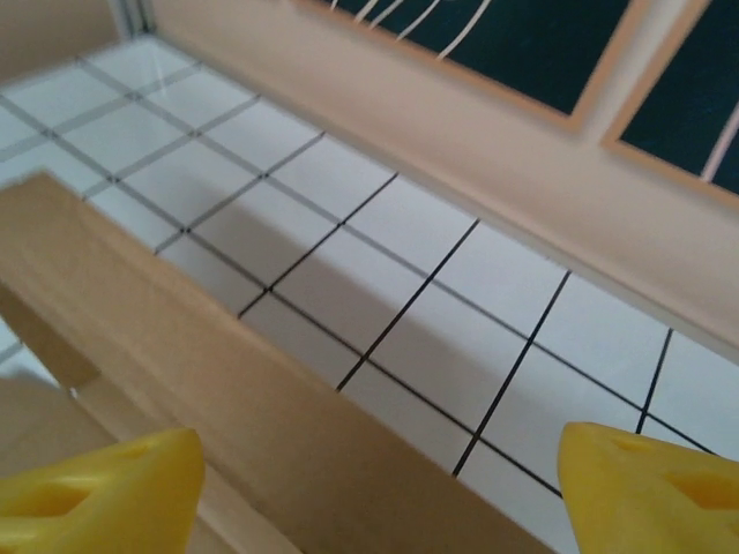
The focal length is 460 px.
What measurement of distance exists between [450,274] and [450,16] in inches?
8.85

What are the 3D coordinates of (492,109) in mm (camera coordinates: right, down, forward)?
(115, -161, 422)

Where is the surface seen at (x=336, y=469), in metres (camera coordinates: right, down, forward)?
(-0.010, 0.059, 0.144)

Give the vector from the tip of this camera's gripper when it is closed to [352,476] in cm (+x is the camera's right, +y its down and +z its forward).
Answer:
(-0.7, 2.7, 5.1)

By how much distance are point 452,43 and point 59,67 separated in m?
0.458

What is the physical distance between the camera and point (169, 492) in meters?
0.080

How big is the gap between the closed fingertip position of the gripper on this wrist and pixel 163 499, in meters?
0.041

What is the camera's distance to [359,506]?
5.47 inches

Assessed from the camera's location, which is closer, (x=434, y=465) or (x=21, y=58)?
(x=434, y=465)

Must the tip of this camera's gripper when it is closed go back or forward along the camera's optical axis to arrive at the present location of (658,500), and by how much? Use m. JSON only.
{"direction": "back", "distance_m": 0.031}

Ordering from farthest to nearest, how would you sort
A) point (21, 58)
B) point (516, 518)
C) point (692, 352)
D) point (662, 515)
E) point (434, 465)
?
point (21, 58), point (692, 352), point (516, 518), point (434, 465), point (662, 515)

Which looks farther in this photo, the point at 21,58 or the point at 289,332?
the point at 21,58

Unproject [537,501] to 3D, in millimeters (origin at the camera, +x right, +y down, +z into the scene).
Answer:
(113, 147, 304)

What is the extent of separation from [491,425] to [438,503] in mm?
206

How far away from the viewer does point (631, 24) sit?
1.061 ft

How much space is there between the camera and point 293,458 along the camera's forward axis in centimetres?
14.5

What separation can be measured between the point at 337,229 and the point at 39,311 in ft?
0.939

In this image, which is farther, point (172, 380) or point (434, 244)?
point (434, 244)

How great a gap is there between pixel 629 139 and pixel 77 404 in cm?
45.9

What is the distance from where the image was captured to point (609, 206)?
1.349ft

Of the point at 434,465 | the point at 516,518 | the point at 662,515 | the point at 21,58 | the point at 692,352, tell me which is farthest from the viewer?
the point at 21,58

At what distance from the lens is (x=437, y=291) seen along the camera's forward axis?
0.399 meters

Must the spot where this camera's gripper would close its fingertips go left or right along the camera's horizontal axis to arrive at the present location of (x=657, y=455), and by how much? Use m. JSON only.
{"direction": "right", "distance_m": 0.045}

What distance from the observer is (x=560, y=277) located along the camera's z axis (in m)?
0.427

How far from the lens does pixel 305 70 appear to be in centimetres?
52.5

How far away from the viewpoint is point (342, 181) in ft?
1.543

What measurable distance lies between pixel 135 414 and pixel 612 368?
36.4cm
